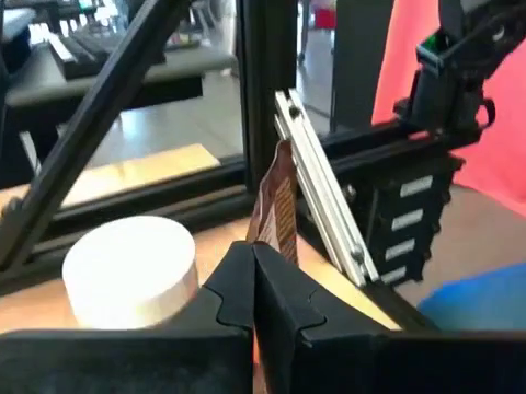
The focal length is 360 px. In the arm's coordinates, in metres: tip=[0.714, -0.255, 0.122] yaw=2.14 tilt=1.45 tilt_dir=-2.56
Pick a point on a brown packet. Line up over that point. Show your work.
Brown packet: at (272, 224)
Where the gripper would land: below the picture
Error right in the picture ≈ 0.008 m
Error up in the picture ≈ 0.014 m
Picture right, in the arm's axes = (cos(yaw), sin(yaw)) = (cos(2.14), sin(2.14)) = (-0.539, 0.842)
Picture up, in the arm's axes = (-sin(yaw), cos(yaw)) = (-0.842, -0.539)
Move = error right * picture right + error up * picture up = 0.008 * (-0.539, 0.842) + 0.014 * (-0.842, -0.539) = (-0.016, -0.001) m
New position = tip + move = (0.714, -0.255) + (-0.016, -0.001) = (0.698, -0.256) m
Length of the move = sqrt((-0.016)^2 + (-0.001)^2) = 0.016 m
Lined up before moving (within 0.02 m)? 0.016 < 0.02, so yes
